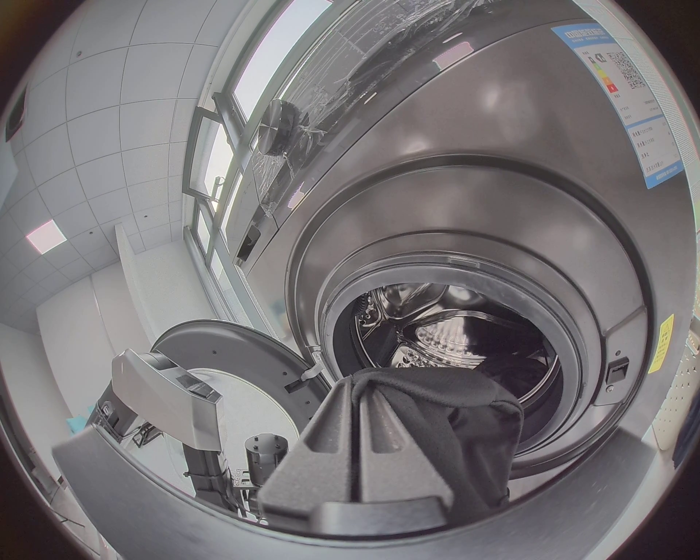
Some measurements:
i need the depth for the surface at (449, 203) Approx. 11.3 cm.
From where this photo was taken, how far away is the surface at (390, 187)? Approx. 13.2 cm.
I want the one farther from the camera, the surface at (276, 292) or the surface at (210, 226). The surface at (210, 226).
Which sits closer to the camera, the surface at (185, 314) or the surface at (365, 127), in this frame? The surface at (365, 127).
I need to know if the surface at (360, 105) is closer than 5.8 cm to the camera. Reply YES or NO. NO.
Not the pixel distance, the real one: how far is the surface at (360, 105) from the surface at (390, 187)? Approx. 6.5 cm.
